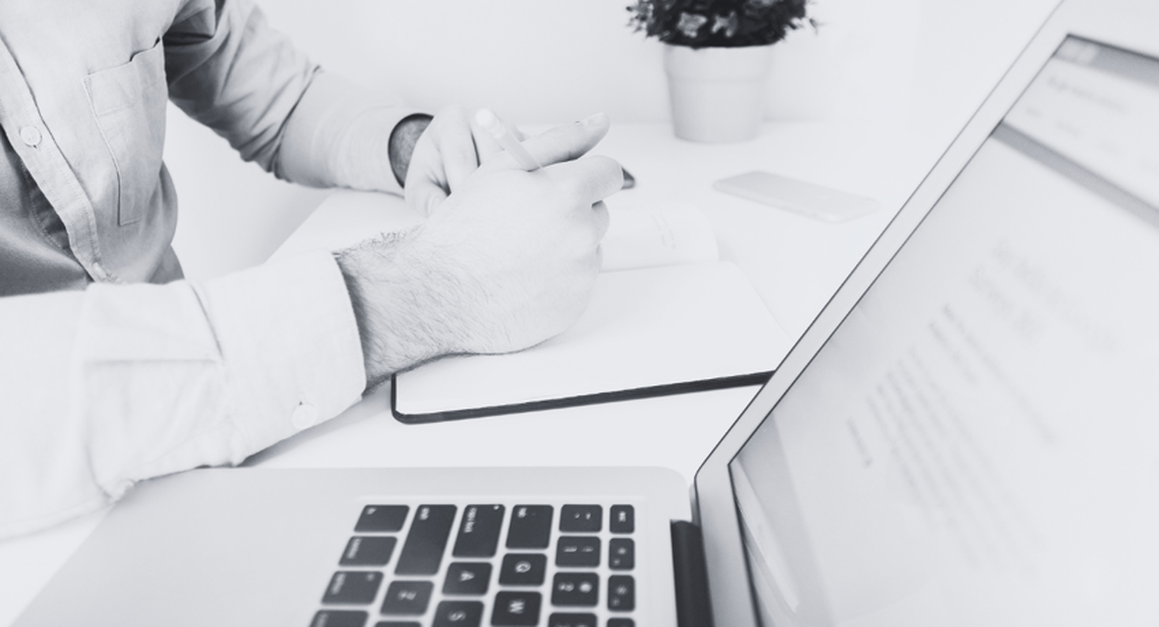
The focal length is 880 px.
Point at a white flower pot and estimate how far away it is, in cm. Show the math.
Position in the image: (717, 92)
Edge pixels: (668, 92), (764, 90)
Size in the image = √((764 - 668)² + (92 - 90)²) = 96 px
True size ≈ 8.0 cm
Depth = focal length · true size / size in the image = 880 · 8.0 / 96 = 73.3 cm
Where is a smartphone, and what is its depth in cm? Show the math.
Position in the image: (798, 196)
Edge pixels: (713, 183), (874, 210)
Size in the image = √((874 - 713)² + (210 - 183)²) = 163 px
True size ≈ 11.0 cm
Depth = focal length · true size / size in the image = 880 · 11.0 / 163 = 59.4 cm
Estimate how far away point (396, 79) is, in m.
0.88
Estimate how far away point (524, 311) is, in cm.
40.3
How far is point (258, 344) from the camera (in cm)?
36.0
